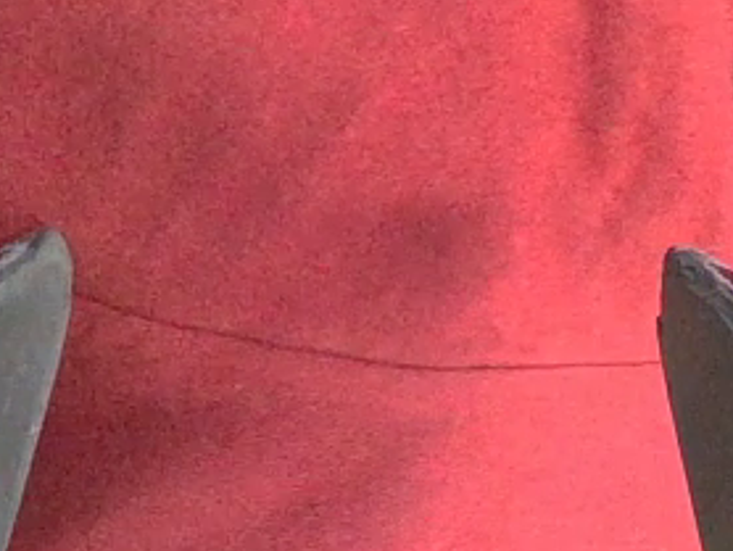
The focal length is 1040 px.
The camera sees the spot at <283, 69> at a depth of 170 millimeters.
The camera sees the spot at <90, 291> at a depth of 165 millimeters.
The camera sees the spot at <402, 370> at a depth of 212 millimeters.
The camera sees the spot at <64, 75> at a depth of 150 millimeters.
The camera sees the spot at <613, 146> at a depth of 224 millimeters.
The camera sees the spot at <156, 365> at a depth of 178 millimeters.
